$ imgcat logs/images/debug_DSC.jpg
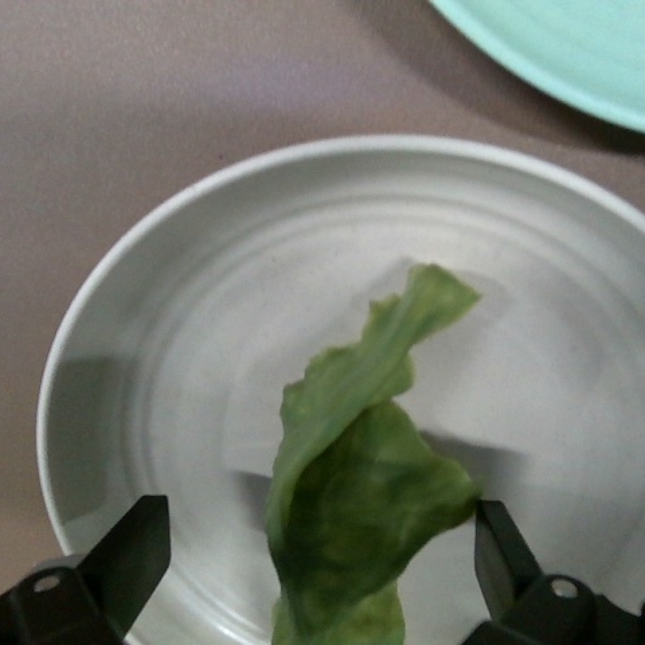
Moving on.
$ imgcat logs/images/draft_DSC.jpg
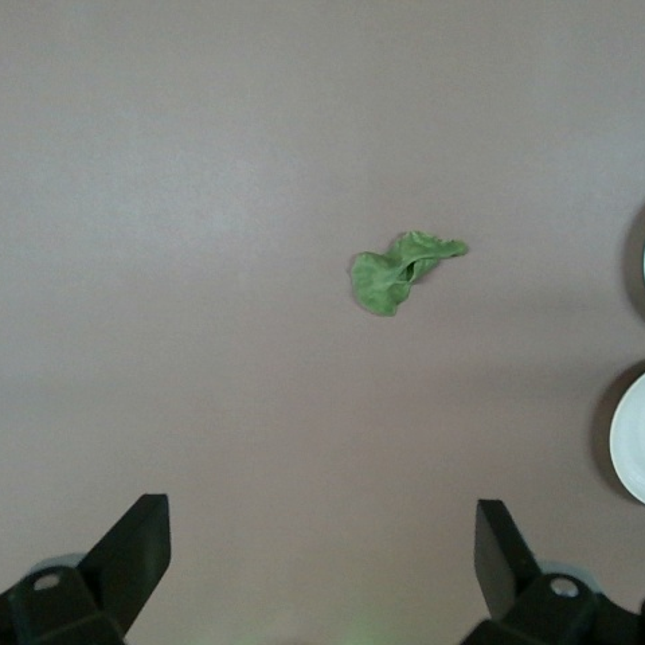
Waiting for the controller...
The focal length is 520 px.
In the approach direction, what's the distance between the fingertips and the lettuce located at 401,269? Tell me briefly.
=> Roughly 43.4 centimeters ahead of the tips.
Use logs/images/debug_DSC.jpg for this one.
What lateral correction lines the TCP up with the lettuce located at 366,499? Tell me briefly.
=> Estimate: 1.3 centimeters right.
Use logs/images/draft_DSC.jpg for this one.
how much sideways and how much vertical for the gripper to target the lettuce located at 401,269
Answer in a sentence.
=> Adjust 6.0 centimeters right and 9.1 centimeters up.
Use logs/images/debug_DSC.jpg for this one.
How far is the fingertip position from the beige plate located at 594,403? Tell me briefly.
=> Close to 8.9 centimeters.
